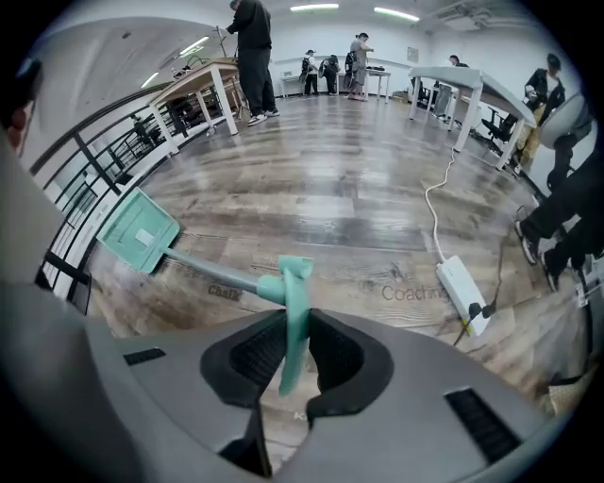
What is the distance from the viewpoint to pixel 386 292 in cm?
29.6

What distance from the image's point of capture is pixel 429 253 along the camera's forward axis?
332 millimetres

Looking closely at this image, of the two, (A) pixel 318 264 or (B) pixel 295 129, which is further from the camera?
(B) pixel 295 129

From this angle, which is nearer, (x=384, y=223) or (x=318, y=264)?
(x=318, y=264)

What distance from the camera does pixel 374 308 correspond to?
0.925 feet

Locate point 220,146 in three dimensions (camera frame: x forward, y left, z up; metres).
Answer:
(1.016, 0.690, 0.801)

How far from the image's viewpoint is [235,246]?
1.344 feet

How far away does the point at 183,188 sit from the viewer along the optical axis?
26.69 inches

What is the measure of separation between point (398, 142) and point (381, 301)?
106.1cm

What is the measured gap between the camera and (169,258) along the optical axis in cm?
40.7

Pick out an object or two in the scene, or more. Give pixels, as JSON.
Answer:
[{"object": "green grip", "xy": [293, 302]}]

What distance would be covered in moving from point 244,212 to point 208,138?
5.692ft

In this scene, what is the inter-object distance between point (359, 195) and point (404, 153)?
1.905ft

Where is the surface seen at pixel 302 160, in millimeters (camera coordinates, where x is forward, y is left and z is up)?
(659, -12, 390)

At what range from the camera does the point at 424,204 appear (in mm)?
435

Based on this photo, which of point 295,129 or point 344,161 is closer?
point 344,161

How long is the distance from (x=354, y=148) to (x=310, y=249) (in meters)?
0.69

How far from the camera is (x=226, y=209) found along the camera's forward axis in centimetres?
50.8
